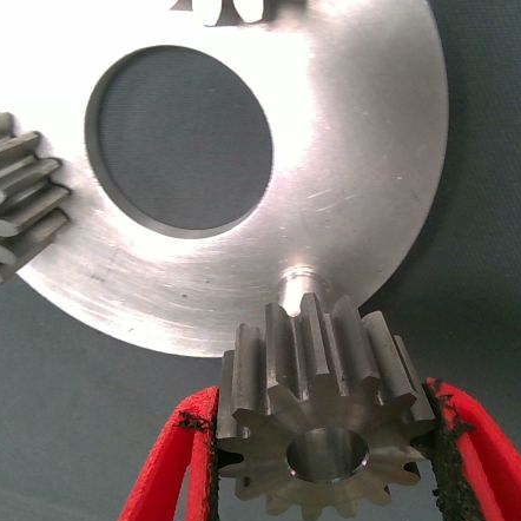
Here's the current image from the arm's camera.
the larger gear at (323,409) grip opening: 4.0 centimeters
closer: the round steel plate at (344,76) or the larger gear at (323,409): the larger gear
